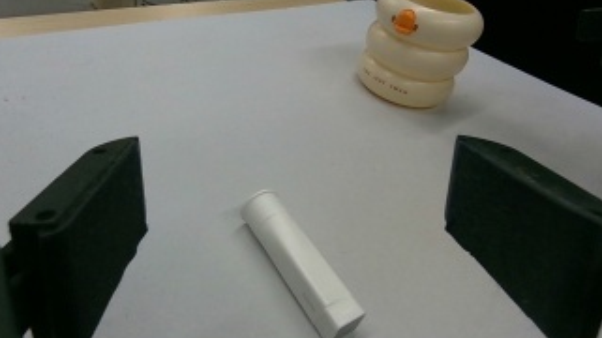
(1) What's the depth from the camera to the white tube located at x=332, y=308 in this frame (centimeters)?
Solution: 19.6
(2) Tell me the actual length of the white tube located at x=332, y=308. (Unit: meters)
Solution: 0.090
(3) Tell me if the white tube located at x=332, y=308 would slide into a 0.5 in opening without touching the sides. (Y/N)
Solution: N
